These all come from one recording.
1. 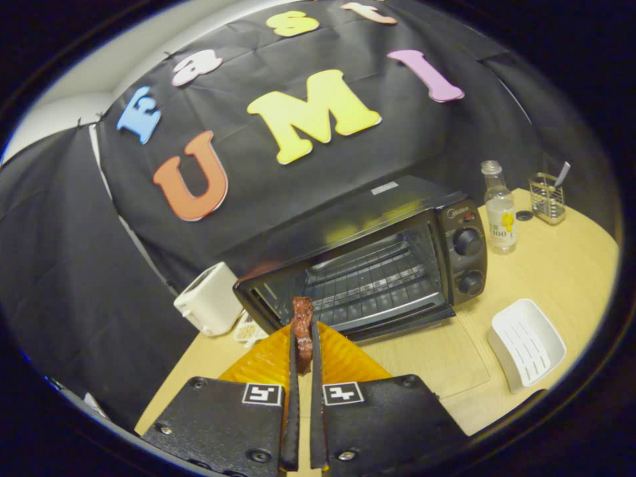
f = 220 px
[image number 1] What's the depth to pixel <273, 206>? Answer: Pixel <273, 206> appears at a camera distance of 63.1cm.
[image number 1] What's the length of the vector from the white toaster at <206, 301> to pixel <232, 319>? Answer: Pixel <232, 319> lies at a distance from the white toaster at <206, 301> of about 10.8cm.
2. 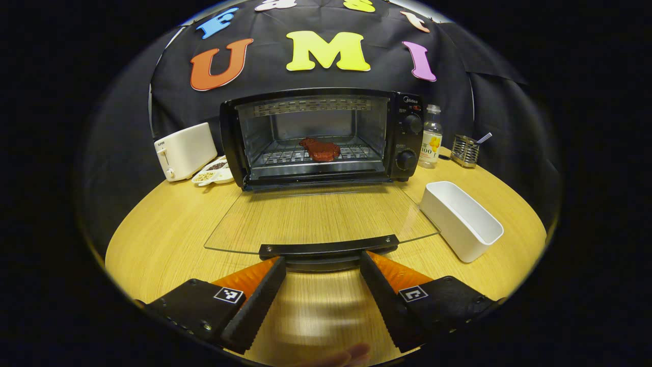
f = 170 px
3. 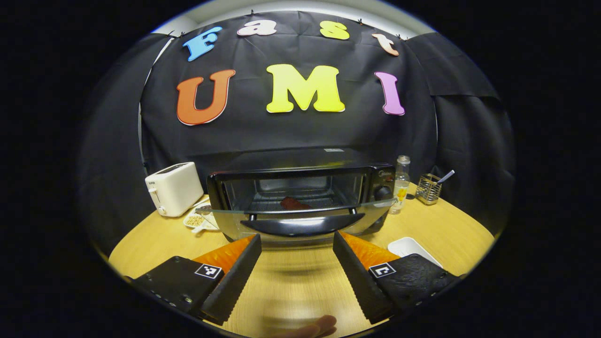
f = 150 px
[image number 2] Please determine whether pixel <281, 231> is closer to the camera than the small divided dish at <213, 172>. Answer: Yes.
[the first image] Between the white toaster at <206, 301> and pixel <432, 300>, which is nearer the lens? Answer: Looking at pixel <432, 300> and the white toaster at <206, 301>, the camera sits closer to pixel <432, 300>.
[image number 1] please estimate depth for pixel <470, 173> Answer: Relative to the camera, pixel <470, 173> sits at a depth of 53.7cm.
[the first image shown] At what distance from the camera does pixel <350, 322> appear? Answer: The photo places pixel <350, 322> at a depth of 32.1cm.
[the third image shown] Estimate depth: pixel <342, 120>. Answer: Along the camera's viewing axis, pixel <342, 120> is 59.6cm out.
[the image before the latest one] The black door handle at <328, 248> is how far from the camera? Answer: The z-distance from the camera to the black door handle at <328, 248> is 14.3cm.
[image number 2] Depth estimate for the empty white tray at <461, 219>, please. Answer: The range from the camera to the empty white tray at <461, 219> is 13.4cm.
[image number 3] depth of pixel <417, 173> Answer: Pixel <417, 173> lies at roughly 68.6cm from the camera.
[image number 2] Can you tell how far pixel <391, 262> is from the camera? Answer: The z-distance from the camera to pixel <391, 262> is 11.2cm.
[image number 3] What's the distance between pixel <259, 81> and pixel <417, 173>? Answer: Measured point to point, pixel <259, 81> and pixel <417, 173> are 99.7cm apart.
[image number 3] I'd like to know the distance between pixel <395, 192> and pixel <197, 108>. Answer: The 3D distance between pixel <395, 192> and pixel <197, 108> comes to 82.5cm.
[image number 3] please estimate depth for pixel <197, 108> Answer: Along the camera's viewing axis, pixel <197, 108> is 50.3cm out.
